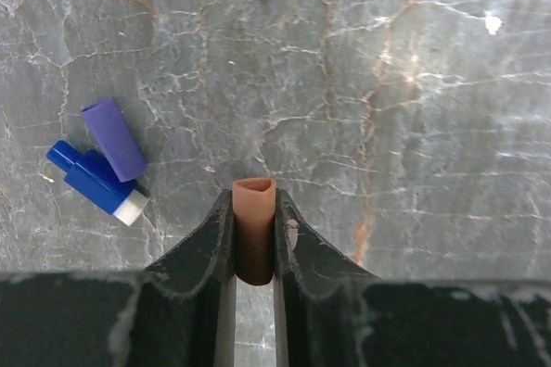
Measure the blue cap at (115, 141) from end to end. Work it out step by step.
Physical span ≈ 3.0 cm
Endpoints: (96, 104), (135, 178)
Apparent span = √((135 - 96)² + (178 - 104)²) = 84 px
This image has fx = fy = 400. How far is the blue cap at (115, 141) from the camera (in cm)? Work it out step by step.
Distance = focal length · physical span / apparent span = 400 · 3.0 / 84 = 14.3 cm
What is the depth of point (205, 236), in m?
0.10
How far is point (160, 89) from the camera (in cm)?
14.4
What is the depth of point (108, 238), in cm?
17.9
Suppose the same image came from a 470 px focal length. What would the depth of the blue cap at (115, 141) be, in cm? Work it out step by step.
Distance = focal length · physical span / apparent span = 470 · 3.0 / 84 = 16.8 cm
